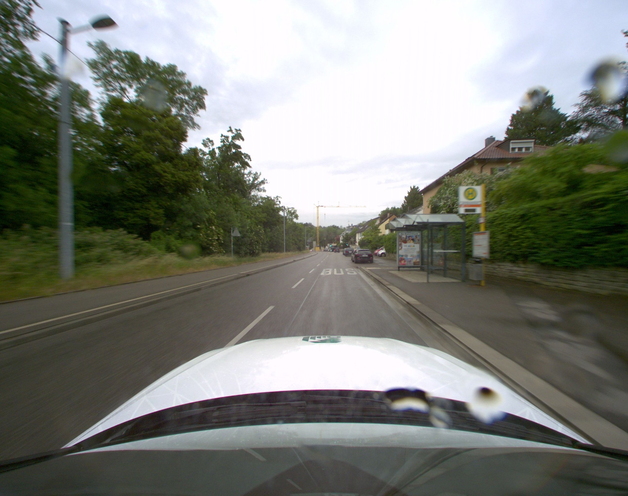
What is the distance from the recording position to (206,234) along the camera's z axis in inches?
740

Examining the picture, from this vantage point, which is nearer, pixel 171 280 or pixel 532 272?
pixel 532 272

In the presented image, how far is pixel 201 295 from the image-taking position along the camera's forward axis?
24.8 ft

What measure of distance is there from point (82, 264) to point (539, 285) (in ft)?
54.0

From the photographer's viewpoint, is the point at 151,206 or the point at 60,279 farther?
the point at 151,206

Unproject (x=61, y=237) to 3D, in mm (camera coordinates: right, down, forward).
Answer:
(-10305, -341, 9440)

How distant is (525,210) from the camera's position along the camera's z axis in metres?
8.25

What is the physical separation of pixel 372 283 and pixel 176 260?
35.0 ft

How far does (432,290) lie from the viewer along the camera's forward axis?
7.31 m

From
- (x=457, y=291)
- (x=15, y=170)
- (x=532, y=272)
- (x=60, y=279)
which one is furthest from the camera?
(x=15, y=170)

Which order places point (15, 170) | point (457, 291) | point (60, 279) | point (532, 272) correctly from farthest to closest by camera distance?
point (15, 170), point (532, 272), point (60, 279), point (457, 291)

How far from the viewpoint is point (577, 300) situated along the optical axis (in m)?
5.63

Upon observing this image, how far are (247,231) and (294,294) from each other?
21928 millimetres

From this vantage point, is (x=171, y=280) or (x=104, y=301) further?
(x=171, y=280)

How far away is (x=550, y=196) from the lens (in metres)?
8.08

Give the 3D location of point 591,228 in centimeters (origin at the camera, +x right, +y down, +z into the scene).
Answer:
(718, -48, 618)

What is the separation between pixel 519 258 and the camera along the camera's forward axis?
347 inches

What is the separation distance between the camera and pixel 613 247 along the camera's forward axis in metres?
5.71

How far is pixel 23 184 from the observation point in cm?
882

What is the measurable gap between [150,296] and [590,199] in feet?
40.4

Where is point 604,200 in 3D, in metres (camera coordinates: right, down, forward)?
(7.15, -1.14, 5.88)

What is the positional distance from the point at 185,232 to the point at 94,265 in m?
7.69

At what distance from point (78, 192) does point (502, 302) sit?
21.2m
